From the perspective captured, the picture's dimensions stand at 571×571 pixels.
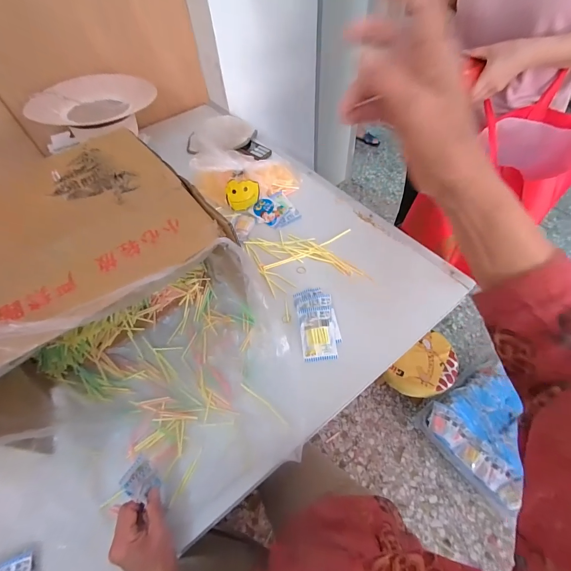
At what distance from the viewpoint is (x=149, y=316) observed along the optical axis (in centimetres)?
63.5

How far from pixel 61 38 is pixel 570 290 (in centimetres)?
137.2

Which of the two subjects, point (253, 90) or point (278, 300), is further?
point (253, 90)

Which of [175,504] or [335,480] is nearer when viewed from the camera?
[175,504]

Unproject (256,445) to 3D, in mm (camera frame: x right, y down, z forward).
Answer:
(-48, 263, 506)

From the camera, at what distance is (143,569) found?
0.39 metres

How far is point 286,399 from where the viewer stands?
53.7 cm

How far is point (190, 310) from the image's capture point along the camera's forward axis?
0.65 m

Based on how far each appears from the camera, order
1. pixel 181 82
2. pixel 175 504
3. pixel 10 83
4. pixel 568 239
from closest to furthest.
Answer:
pixel 175 504, pixel 10 83, pixel 181 82, pixel 568 239

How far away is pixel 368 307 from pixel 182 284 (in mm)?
411

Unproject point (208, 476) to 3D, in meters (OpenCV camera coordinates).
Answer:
(-0.121, 0.301, 0.486)

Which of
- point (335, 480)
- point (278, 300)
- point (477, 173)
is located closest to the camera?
point (477, 173)

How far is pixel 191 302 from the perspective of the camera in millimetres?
654

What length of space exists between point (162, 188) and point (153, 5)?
911 mm

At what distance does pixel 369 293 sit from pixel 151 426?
50.4cm

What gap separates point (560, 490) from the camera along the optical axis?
20.0 cm

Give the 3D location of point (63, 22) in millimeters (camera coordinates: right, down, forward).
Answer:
(-664, -786, 919)

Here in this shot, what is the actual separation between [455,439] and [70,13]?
1.73 metres

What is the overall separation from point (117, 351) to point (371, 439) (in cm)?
89.6

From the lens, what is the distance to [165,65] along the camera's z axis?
1.08 meters

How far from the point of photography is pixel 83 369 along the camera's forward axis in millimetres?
578

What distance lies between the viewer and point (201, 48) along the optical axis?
1063 mm

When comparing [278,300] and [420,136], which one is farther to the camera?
[278,300]
